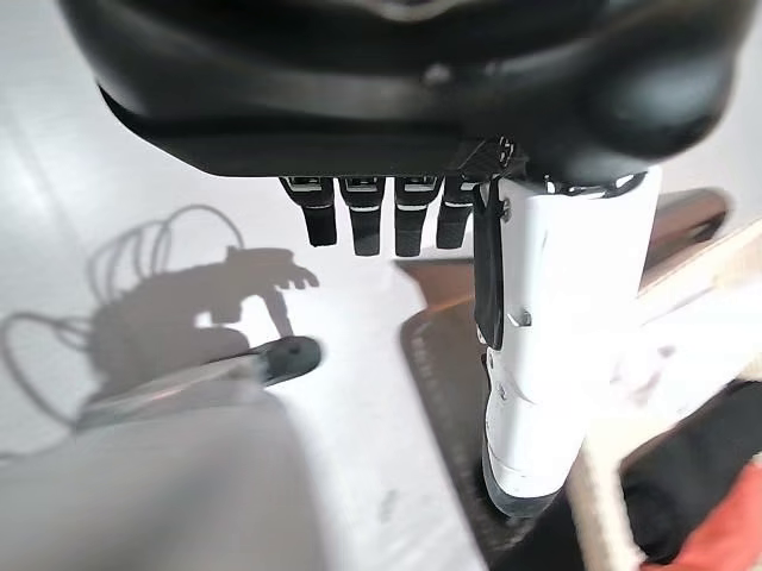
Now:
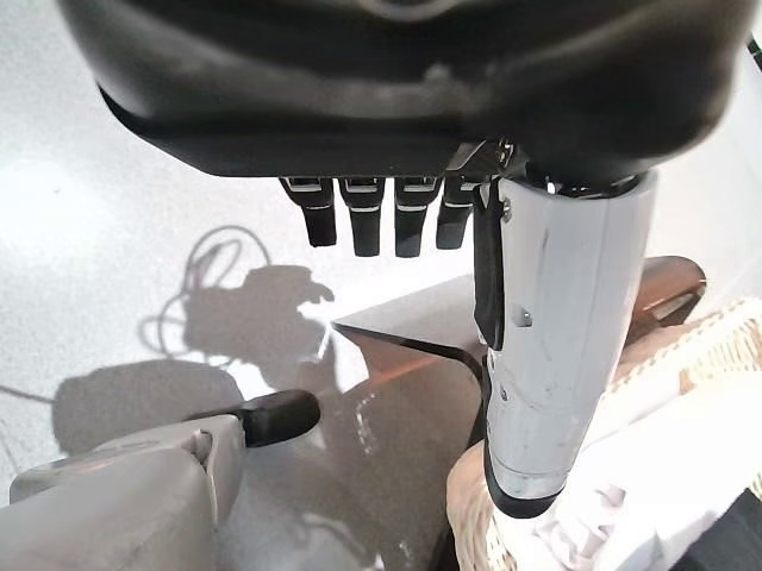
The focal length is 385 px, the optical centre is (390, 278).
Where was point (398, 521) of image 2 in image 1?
[479, 411]
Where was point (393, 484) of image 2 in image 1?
[474, 382]
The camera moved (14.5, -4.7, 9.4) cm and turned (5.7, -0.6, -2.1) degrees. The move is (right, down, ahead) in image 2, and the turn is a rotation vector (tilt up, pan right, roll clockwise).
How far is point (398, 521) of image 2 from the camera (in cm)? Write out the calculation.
In image 1: (479, 411)
Lens distortion: small
Without the rotation = (479, 411) rotated by (-5.7, 0.6, 2.1) degrees = (481, 459)
Shift in x = 481 - 398 = 83 px
Pixels from centre = 481 - 390 = 91 px
Depth = (focal length * move right - pixels from centre * move ahead) / shift = (385 * 14.5 - 91 * 9.4) / 83 = (5582.5 - 855.4) / 83 = 4727.1 / 83 = 57.0 cm
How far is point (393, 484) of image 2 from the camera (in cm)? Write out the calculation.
In image 1: (474, 382)
Lens distortion: small
Without the rotation = (474, 382) rotated by (-5.7, 0.6, 2.1) degrees = (476, 428)
Shift in x = 476 - 393 = 83 px
Pixels from centre = 476 - 390 = 86 px
Depth = (focal length * move right - pixels from centre * move ahead) / shift = (385 * 14.5 - 86 * 9.4) / 83 = (5582.5 - 808.4) / 83 = 4774.1 / 83 = 57.5 cm
